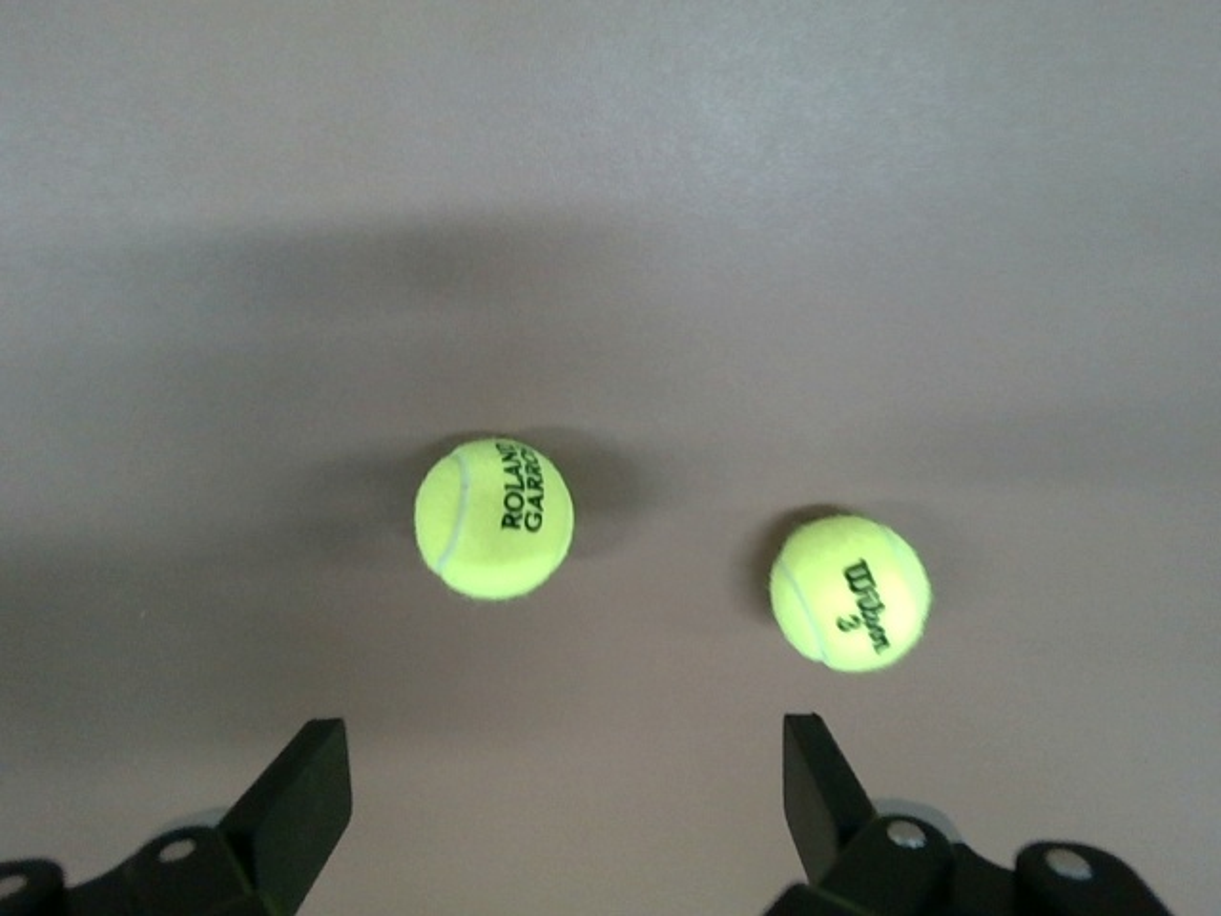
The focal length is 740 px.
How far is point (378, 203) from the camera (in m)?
0.304
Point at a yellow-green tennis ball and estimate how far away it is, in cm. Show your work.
Pixel: (493, 504)
Edge pixels: (414, 519), (573, 519)
Apparent size = 573 - 414 = 159 px
True size ~ 6.4 cm
Distance from the camera = focal length * true size / apparent size = 740 * 6.4 / 159 = 29.8 cm
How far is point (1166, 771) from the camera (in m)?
0.410
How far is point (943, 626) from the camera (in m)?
0.376
